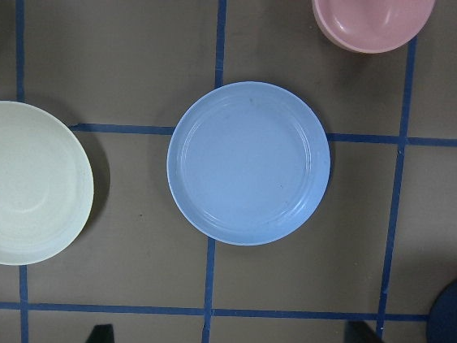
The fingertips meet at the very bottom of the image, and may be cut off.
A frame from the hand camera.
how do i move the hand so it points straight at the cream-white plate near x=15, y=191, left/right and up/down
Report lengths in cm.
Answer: left: 24.8 centimeters, up: 3.3 centimeters
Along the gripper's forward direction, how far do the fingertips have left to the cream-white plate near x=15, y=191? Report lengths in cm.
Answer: 32.6 centimeters
